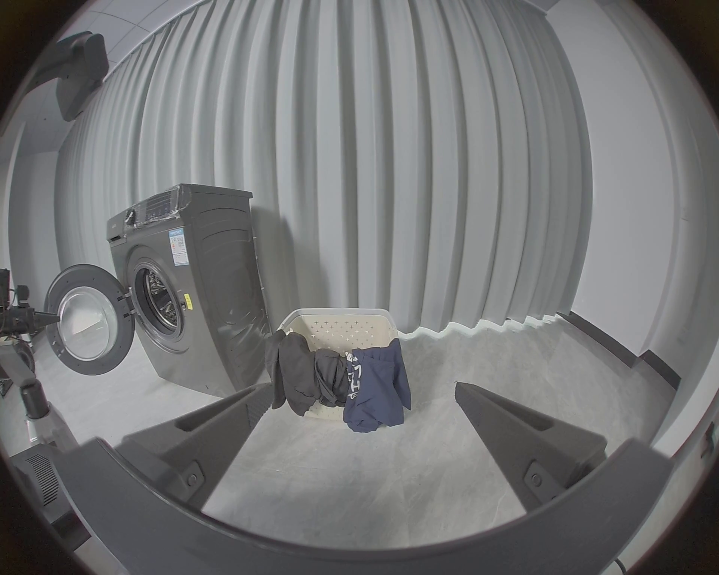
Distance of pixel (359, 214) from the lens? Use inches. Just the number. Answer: 38.2
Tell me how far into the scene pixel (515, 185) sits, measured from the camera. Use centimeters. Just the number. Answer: 85.0
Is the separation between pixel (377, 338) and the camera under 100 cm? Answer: Yep.
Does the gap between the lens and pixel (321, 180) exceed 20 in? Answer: Yep.
